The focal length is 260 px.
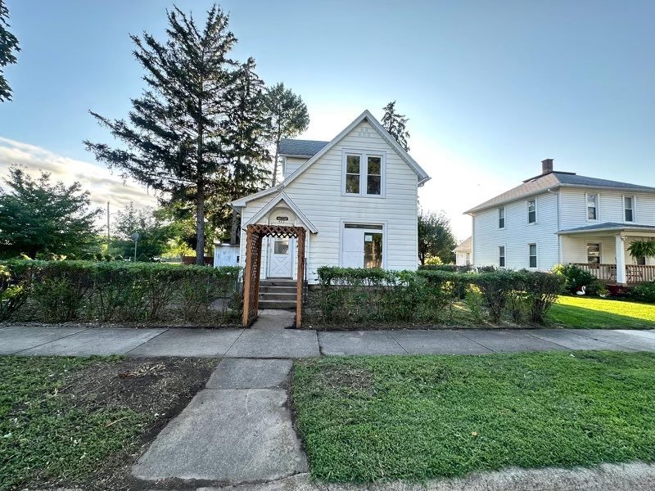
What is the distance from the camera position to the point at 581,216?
659 inches

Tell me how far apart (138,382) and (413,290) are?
5.78m

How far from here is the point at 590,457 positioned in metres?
2.10

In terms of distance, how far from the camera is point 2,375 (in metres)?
3.39

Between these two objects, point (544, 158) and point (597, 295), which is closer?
point (597, 295)

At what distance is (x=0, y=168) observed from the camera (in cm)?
1638

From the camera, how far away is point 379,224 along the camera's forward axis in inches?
428

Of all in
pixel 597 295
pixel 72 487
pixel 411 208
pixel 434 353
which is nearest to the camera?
pixel 72 487

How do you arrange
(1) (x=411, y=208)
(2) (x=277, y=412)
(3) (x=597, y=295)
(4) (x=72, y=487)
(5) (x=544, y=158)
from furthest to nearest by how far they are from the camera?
(5) (x=544, y=158) > (3) (x=597, y=295) > (1) (x=411, y=208) > (2) (x=277, y=412) > (4) (x=72, y=487)

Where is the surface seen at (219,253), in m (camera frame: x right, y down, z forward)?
(-6.08, 0.44, 14.74)

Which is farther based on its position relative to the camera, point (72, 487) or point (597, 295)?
point (597, 295)

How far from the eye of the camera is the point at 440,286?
684cm

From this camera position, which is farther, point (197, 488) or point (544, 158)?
point (544, 158)

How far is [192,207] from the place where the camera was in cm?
1983

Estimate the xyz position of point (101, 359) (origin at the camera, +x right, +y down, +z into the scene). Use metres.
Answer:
(-3.46, 1.75, 3.99)

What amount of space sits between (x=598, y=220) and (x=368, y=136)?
1709 centimetres

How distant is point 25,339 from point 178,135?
1585cm

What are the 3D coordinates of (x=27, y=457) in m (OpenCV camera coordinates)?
(-2.33, 1.64, 2.03)

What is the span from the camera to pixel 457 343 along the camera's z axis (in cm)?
535

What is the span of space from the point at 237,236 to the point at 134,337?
1836 cm

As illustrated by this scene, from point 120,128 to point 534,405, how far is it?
21.9m

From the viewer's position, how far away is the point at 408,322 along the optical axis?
683 cm

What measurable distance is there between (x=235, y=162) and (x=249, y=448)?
19.1 metres
